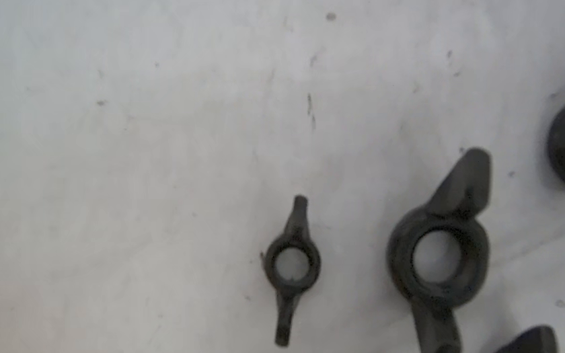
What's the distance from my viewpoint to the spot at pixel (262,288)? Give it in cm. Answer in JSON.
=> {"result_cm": 9.7}
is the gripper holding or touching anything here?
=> no, nothing that can be seen
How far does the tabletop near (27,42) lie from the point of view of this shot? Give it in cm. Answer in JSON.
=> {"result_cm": 10.0}
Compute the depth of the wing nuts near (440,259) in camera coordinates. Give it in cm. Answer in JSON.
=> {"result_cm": 9.4}
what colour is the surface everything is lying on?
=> off-white or light grey
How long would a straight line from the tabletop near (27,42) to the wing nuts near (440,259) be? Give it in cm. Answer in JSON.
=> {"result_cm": 9.5}
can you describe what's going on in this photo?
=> a couple of wing nuts, one smaller than the other, are lying on a plain, slightly marked surface. parts of other dark objects poke in at the right and bottom right edges. the picture is a bit blurry and most of the left side is empty.
